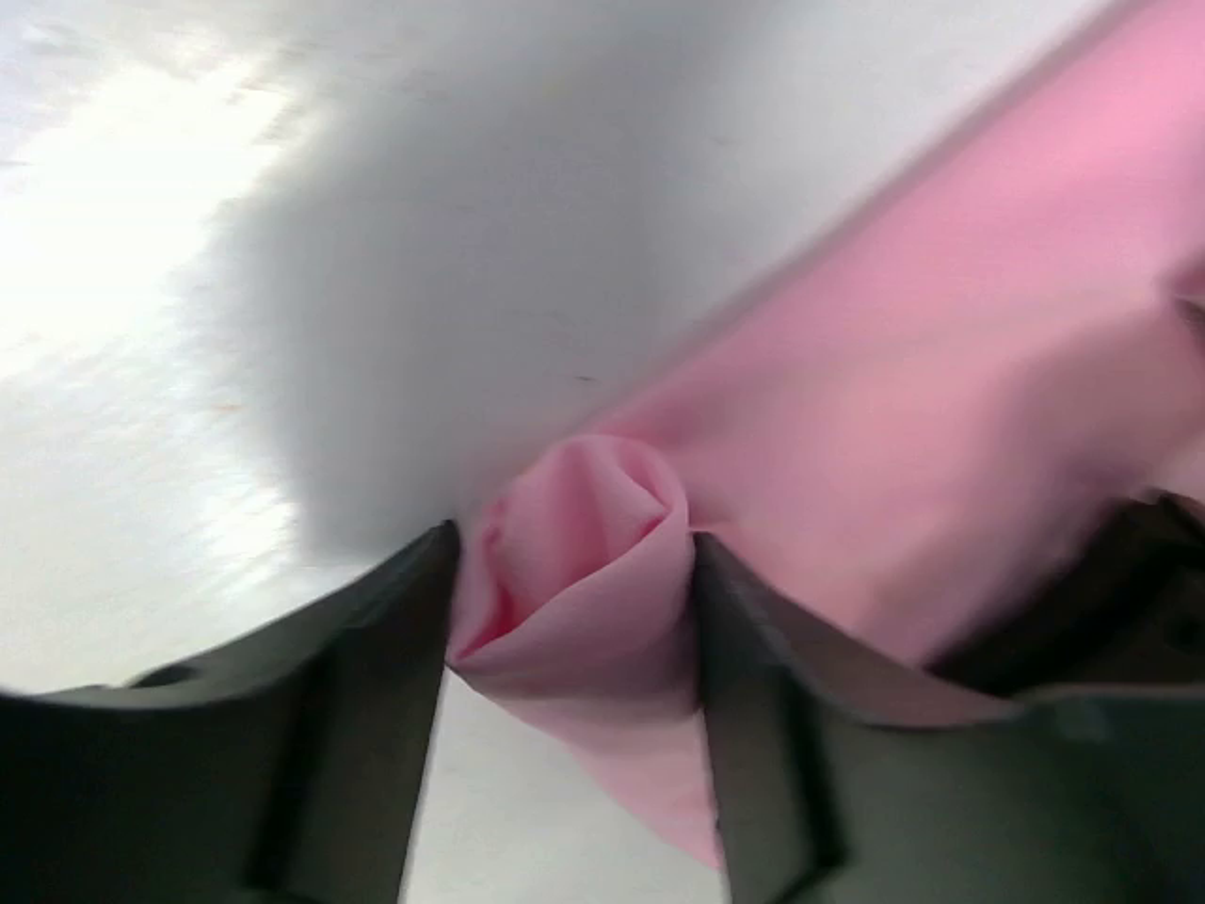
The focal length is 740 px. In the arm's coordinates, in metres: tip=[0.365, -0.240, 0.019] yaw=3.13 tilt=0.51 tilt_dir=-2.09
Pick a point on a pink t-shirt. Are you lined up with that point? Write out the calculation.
Pink t-shirt: at (904, 434)
Where the gripper would land: (570, 544)
Gap right in the image ≈ 0.080 m
Gap up in the image ≈ 0.013 m
Image right, in the arm's axes = (cos(yaw), sin(yaw)) = (cos(3.13), sin(3.13)) = (-1.000, 0.012)
Image up, in the arm's axes = (-sin(yaw), cos(yaw)) = (-0.012, -1.000)
Move = gap right * image right + gap up * image up = 0.080 * (-1.000, 0.012) + 0.013 * (-0.012, -1.000) = (-0.080, -0.012) m
Target = tip + move = (0.365, -0.240) + (-0.080, -0.012) = (0.285, -0.252) m
Distance to move = sqrt((-0.080)^2 + (-0.012)^2) = 0.081 m
Lined up (within 0.02 m)? 0.081 >= 0.02, so no
